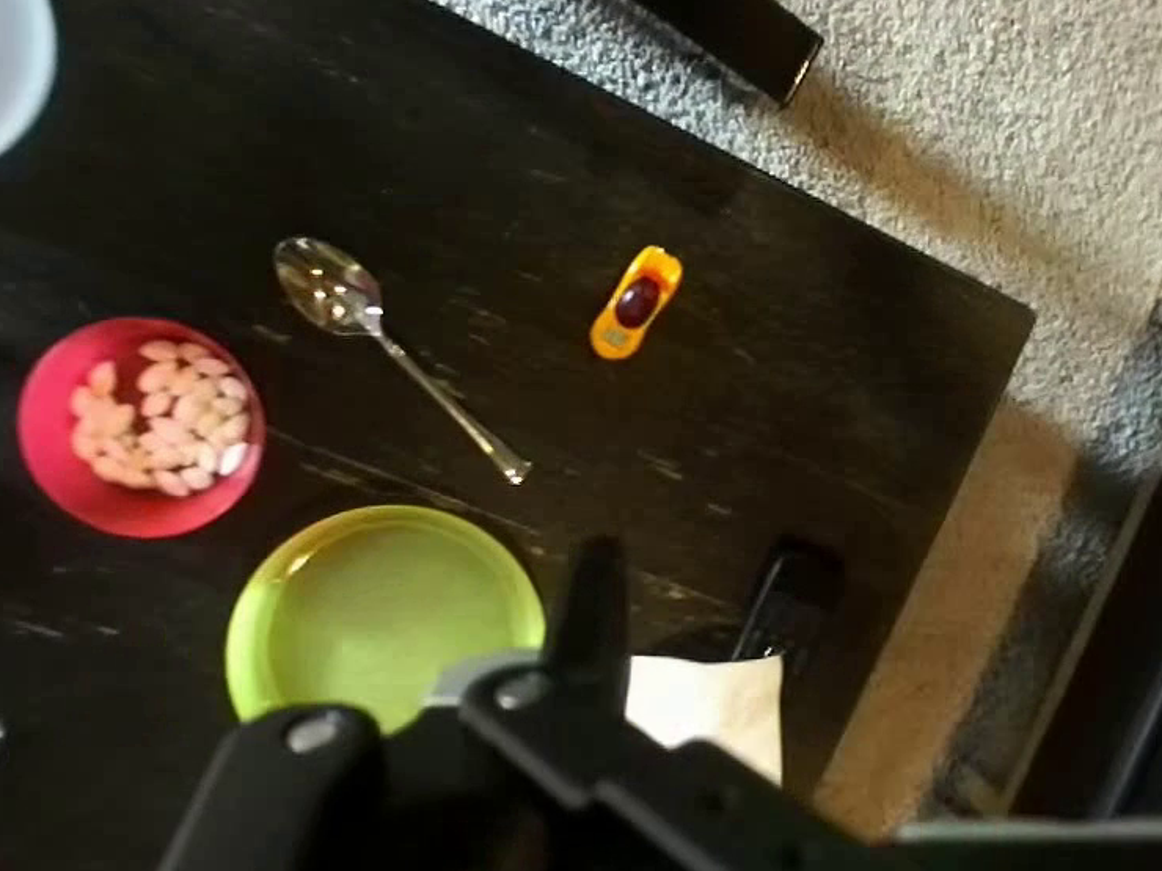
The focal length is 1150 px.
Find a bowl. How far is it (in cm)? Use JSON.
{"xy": [51, 435], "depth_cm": 64.5}
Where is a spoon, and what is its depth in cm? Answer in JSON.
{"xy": [365, 319], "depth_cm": 67.2}
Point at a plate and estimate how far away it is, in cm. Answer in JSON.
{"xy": [387, 606], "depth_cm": 72.9}
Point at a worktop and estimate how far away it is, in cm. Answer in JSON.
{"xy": [814, 394], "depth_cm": 76.1}
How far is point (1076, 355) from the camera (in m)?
1.253
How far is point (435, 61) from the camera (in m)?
0.673
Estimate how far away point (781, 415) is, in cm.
75.8
